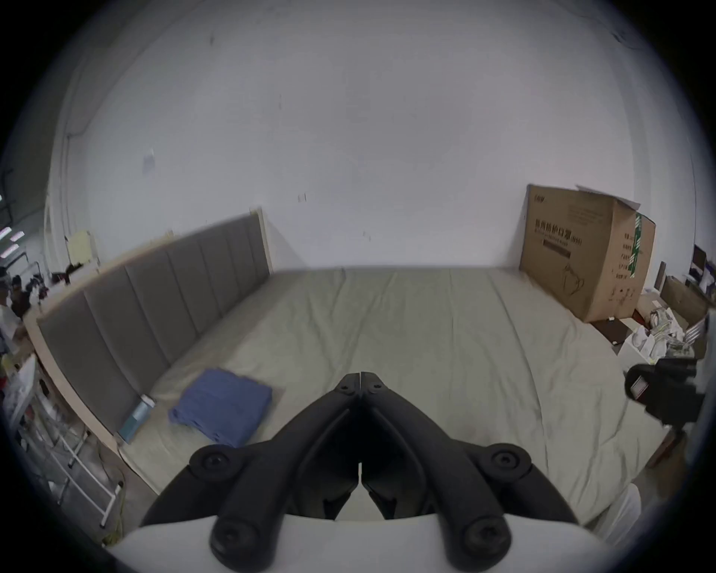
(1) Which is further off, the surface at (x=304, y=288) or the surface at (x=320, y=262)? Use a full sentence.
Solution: Seen from the camera, of the surface at (x=304, y=288) and the surface at (x=320, y=262) the further one is the surface at (x=320, y=262).
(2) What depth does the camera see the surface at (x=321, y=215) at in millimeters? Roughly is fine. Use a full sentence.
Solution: Relative to the camera, the surface at (x=321, y=215) sits at a depth of 1073 millimeters.
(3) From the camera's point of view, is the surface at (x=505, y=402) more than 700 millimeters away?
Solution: no
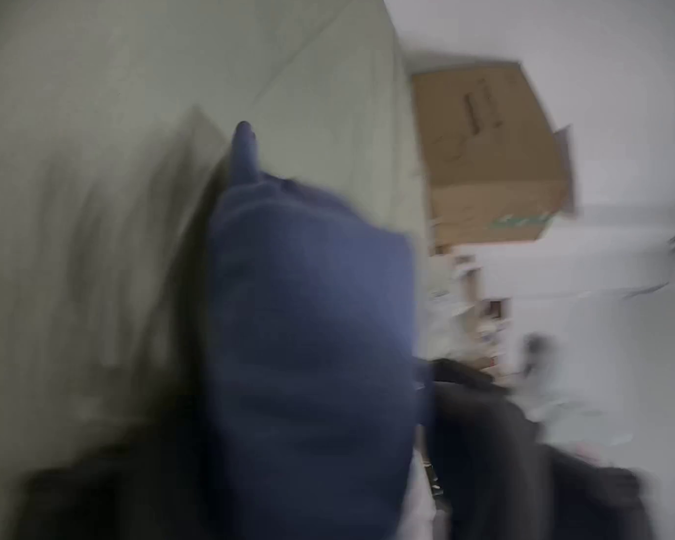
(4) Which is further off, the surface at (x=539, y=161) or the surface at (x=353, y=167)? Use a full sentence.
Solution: Seen from the camera, of the surface at (x=539, y=161) and the surface at (x=353, y=167) the further one is the surface at (x=539, y=161).
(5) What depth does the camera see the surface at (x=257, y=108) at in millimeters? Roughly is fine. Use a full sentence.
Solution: Relative to the camera, the surface at (x=257, y=108) sits at a depth of 110 millimeters.
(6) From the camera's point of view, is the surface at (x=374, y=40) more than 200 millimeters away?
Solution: yes
